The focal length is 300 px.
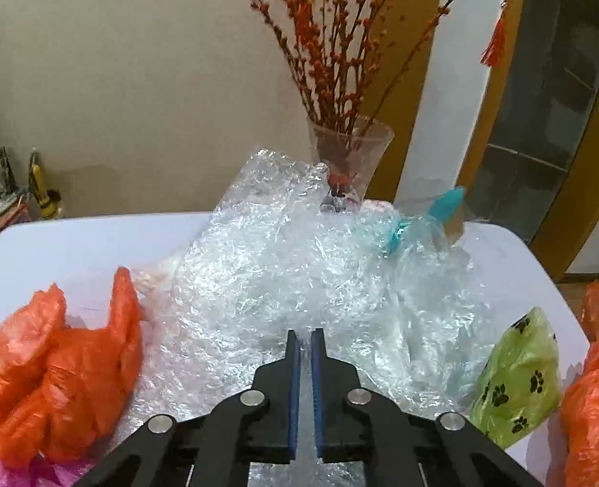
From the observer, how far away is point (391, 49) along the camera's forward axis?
0.578 m

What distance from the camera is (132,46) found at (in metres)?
0.542

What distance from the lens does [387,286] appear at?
0.140 m

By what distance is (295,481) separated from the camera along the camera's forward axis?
4.47 inches

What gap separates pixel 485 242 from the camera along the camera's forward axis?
0.962 feet

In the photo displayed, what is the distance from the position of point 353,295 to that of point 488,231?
0.898 feet

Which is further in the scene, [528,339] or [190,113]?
[190,113]

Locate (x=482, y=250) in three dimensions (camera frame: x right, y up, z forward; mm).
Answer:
(199, -5, 280)

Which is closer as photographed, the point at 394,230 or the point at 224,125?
the point at 394,230

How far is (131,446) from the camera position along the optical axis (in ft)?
0.169

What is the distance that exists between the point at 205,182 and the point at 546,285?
0.830 m

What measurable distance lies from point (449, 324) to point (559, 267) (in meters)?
1.697

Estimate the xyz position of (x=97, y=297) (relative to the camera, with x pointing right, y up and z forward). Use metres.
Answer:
(-0.162, -0.040, 0.196)

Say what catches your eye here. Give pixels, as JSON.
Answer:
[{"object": "clear wrap", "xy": [287, 277]}]

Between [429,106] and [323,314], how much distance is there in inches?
29.84

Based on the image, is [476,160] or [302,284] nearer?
[302,284]

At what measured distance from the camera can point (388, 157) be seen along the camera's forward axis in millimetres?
775

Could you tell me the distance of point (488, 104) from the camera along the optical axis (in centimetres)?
65.2
